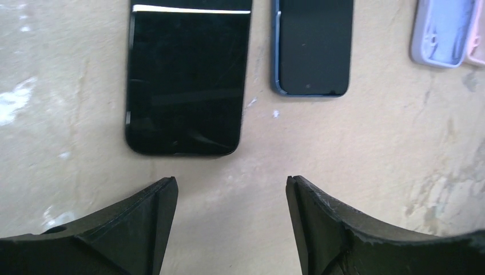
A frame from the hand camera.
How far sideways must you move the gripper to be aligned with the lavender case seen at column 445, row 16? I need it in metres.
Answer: 0.207 meters to the right
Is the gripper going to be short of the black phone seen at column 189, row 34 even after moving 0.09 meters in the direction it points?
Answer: nope
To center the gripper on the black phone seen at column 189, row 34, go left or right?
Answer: left
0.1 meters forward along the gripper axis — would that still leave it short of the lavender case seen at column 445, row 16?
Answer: yep
